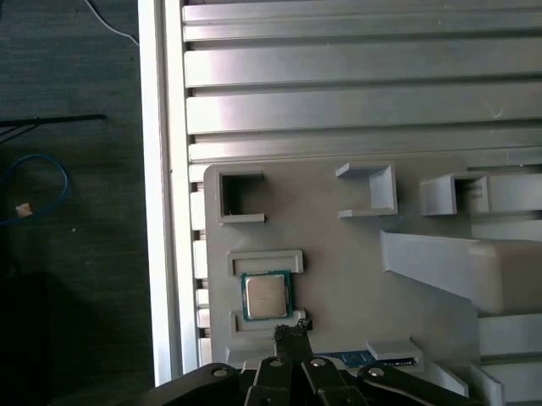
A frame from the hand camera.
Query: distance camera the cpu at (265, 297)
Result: 25.6 cm
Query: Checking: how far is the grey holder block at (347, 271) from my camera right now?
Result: 27.1 cm
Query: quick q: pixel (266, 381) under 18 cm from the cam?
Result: yes
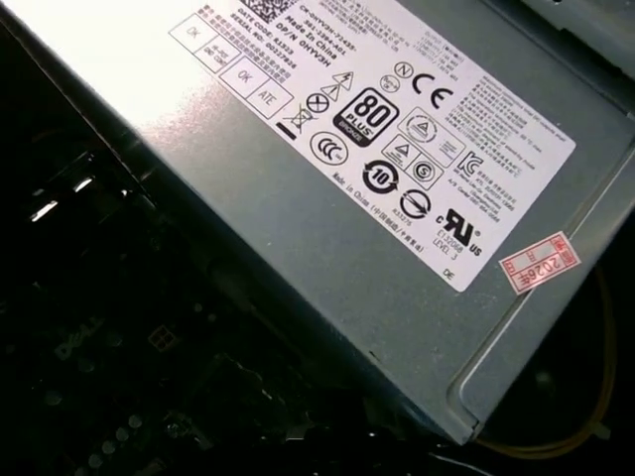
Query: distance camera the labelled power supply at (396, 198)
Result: 7.4 cm
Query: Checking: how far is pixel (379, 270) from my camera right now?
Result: 7.0 cm
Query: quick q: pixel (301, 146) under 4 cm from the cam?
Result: no
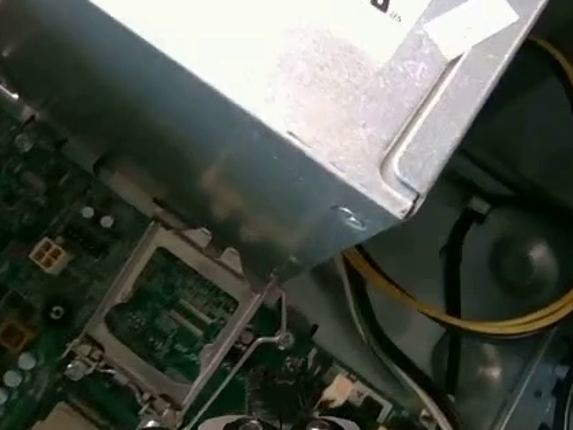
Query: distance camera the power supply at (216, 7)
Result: 8.4 cm
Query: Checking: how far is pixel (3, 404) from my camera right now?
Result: 19.0 cm
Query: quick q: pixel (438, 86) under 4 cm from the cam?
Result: no
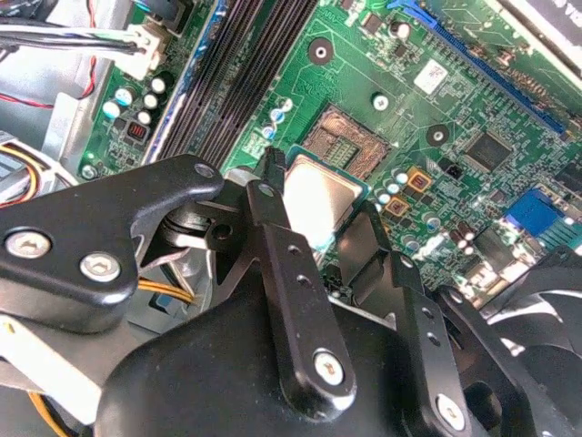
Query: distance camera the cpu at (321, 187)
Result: 15.0 cm
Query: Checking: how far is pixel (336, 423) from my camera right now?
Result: 6.3 cm
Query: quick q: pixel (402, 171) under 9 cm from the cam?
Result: no
